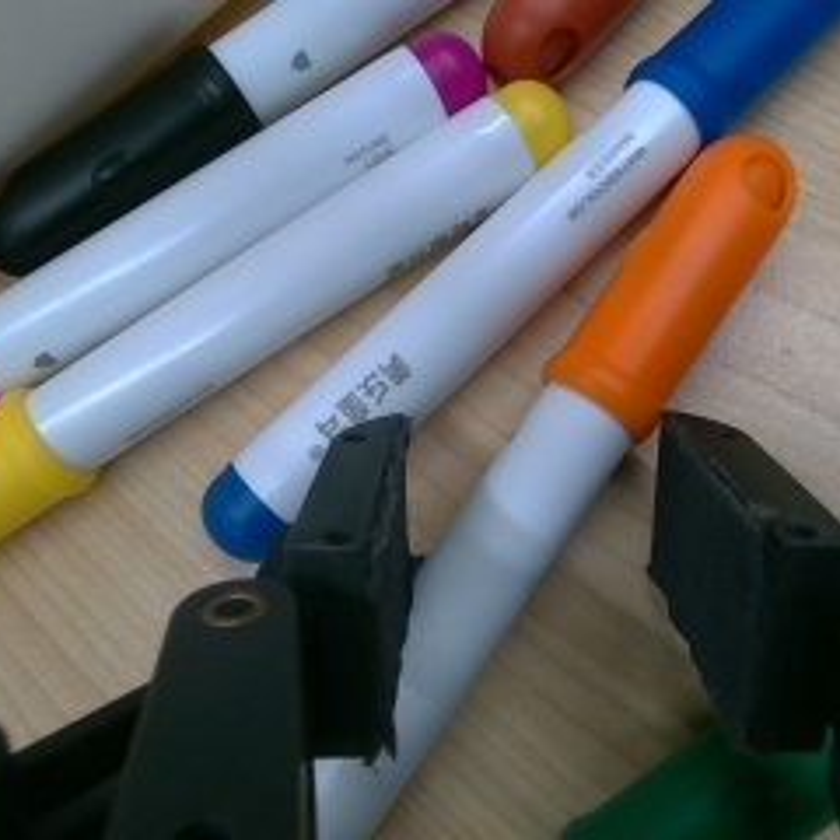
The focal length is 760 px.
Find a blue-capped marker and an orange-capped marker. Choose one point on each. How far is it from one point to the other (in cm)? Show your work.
Blue-capped marker: at (701, 78), depth: about 10.9 cm
Orange-capped marker: at (547, 57), depth: about 11.8 cm
Gap across the image: about 2.2 cm
Depth gap = 11.8 - 10.9 = 0.9 cm
Distance = sqrt(gap across the image^2 + depth gap^2) = sqrt(2.2^2 + 0.9^2) = 2.4 cm
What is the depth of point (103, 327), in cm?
11.0
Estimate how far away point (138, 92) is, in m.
0.115
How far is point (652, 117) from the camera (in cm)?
10.9
